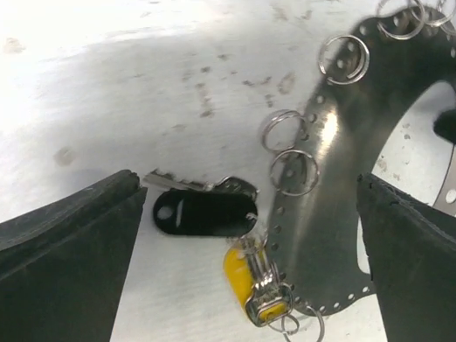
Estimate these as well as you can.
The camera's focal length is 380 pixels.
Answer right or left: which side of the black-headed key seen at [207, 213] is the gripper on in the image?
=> right
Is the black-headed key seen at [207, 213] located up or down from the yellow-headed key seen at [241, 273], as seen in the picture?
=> up
